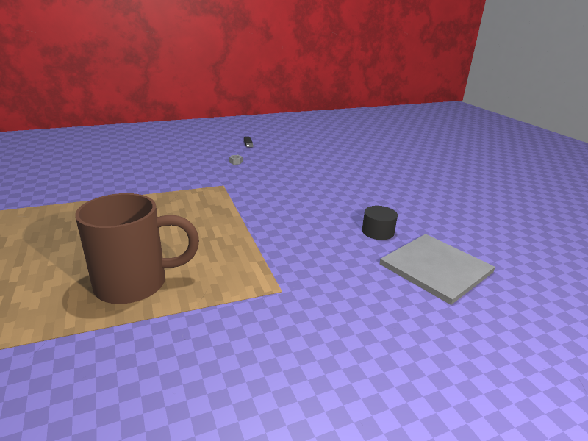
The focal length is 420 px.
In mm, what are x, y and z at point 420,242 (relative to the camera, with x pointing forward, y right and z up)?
(503, 150, -26)

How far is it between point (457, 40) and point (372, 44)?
0.872 feet

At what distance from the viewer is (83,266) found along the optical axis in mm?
444

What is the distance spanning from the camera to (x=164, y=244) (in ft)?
1.599

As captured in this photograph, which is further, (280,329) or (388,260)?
(388,260)

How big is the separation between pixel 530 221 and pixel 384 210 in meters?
0.217

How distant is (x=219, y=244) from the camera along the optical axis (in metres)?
0.492

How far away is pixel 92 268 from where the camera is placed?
0.382m

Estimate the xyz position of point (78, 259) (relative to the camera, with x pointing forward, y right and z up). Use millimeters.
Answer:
(455, -233, -42)

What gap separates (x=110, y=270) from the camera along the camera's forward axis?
376 millimetres

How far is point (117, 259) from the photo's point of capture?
0.372 meters

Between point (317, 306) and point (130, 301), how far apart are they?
0.580 feet

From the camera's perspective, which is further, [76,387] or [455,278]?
[455,278]

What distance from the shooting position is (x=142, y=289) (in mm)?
397

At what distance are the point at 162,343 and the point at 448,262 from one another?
309 millimetres

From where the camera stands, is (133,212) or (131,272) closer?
(131,272)

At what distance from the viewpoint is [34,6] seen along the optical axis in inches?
29.46
